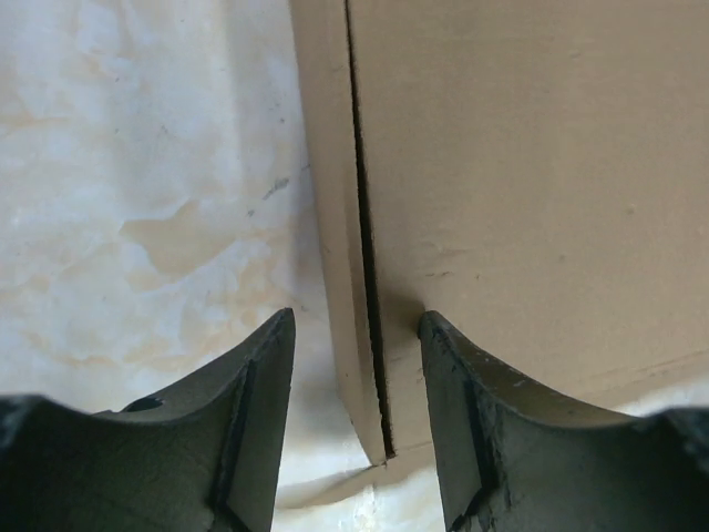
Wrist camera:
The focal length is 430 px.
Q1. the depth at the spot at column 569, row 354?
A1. The spot at column 569, row 354 has a depth from the camera of 19.8 centimetres.

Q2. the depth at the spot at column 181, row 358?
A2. The spot at column 181, row 358 has a depth from the camera of 19.1 centimetres.

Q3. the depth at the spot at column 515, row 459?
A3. The spot at column 515, row 459 has a depth from the camera of 6.1 centimetres.

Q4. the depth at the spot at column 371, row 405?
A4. The spot at column 371, row 405 has a depth from the camera of 16.8 centimetres.

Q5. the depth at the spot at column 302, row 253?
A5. The spot at column 302, row 253 has a depth from the camera of 19.5 centimetres.

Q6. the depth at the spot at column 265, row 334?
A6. The spot at column 265, row 334 has a depth from the camera of 12.1 centimetres.

